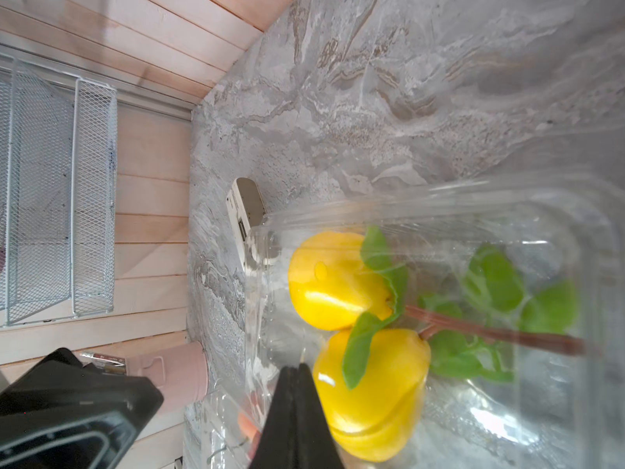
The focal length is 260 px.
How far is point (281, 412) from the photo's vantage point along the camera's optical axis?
0.07 meters

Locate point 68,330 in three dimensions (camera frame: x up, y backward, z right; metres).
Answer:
(-0.165, -0.454, -0.448)

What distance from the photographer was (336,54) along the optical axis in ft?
0.71

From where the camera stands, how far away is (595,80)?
0.11 metres

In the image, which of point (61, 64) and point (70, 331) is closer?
point (61, 64)

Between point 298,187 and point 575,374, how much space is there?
0.21 meters

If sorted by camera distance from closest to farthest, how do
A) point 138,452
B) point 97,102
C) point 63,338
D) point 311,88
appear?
point 311,88, point 97,102, point 63,338, point 138,452

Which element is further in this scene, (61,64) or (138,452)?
(138,452)

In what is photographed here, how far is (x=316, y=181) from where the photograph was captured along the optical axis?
233 millimetres

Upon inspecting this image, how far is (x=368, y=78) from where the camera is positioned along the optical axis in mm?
192

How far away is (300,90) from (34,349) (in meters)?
0.60

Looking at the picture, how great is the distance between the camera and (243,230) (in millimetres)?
285

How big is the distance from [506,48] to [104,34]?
1.532ft

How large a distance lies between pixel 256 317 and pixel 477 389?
0.23 m

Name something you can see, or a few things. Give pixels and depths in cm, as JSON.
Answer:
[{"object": "pink cup", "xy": [180, 373], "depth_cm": 41.2}]

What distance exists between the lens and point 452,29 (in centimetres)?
14.9

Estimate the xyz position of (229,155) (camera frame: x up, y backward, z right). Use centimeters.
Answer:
(10.9, -38.2, -12.5)

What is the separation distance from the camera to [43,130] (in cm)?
35.4
